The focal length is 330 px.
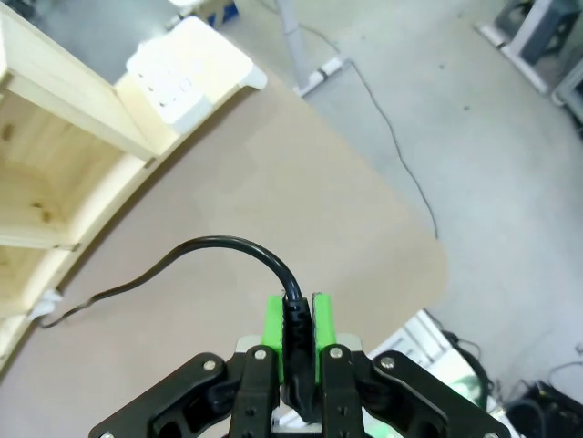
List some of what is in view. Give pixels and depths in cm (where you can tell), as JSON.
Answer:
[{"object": "power strip", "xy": [178, 82], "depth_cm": 42.4}, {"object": "cable", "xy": [219, 245]}, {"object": "shelf", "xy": [55, 137], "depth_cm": 45.5}]

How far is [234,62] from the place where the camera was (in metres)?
0.456

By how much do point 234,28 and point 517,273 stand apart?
190.9 cm

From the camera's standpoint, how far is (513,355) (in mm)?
1164

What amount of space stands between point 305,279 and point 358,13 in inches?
64.35

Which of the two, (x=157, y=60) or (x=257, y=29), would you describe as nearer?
(x=157, y=60)

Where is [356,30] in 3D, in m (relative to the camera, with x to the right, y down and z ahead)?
(0.335, -1.011, 1.480)

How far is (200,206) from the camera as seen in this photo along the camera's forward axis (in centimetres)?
49.2

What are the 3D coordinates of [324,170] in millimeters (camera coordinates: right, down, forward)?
(47, -80, 470)

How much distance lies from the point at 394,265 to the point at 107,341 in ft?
1.614

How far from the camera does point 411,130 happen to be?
1373mm

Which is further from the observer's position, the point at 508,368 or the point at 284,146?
the point at 508,368

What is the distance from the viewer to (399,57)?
142.4 centimetres

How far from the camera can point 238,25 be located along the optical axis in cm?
160.7

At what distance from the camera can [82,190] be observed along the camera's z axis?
1.492 ft

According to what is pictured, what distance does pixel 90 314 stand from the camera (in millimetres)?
504

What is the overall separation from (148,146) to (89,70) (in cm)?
19.0

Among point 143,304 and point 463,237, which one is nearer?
point 143,304
